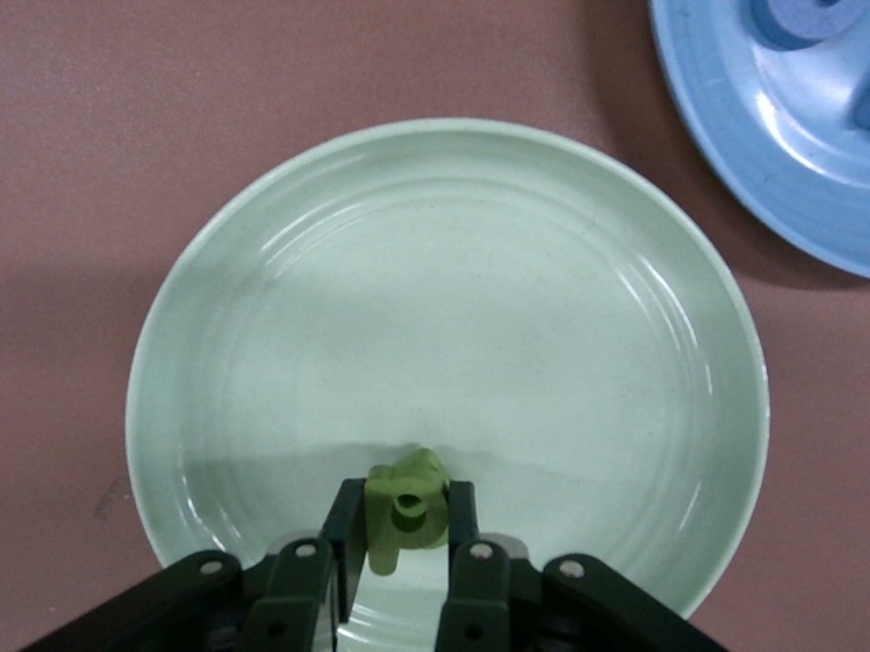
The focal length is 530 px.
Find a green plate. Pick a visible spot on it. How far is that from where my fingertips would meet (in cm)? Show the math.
Where the fingertips would meet: pixel (406, 530), depth ≈ 16.4 cm
Green plate: pixel (476, 291), depth ≈ 17.5 cm
Ahead = object depth − fingertip depth = 17.5 − 16.4 = 1.1 cm
Right of the fingertips ≈ 2.3 cm
Down from the fingertips ≈ -7.6 cm
Total distance = √(ahead² + right² + down²) = √(1.1² + 2.3² + (-7.6)²) = 8.0 cm
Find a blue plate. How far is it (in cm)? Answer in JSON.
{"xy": [775, 105], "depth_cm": 16.6}
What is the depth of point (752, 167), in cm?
16.1
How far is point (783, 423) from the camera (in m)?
0.193
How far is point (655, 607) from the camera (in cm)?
9.8
